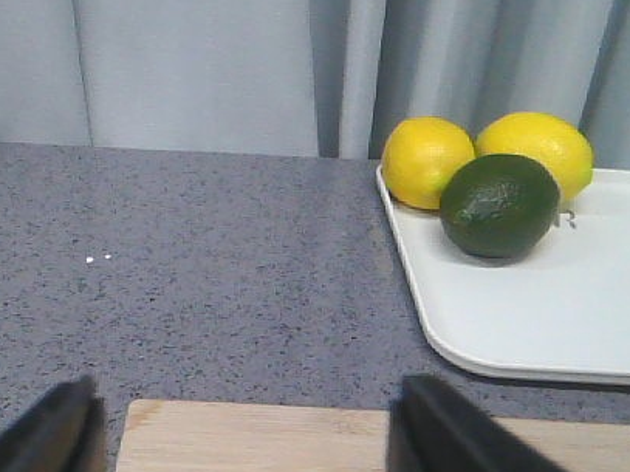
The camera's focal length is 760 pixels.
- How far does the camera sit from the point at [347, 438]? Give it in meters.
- ~0.329m
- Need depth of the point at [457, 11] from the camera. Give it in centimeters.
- ~61.5cm
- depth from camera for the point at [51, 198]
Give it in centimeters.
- ~53.3cm
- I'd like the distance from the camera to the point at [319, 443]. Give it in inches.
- ~12.8in
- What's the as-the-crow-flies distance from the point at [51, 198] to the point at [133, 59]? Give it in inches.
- ~5.3in
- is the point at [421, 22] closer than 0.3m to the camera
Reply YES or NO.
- NO
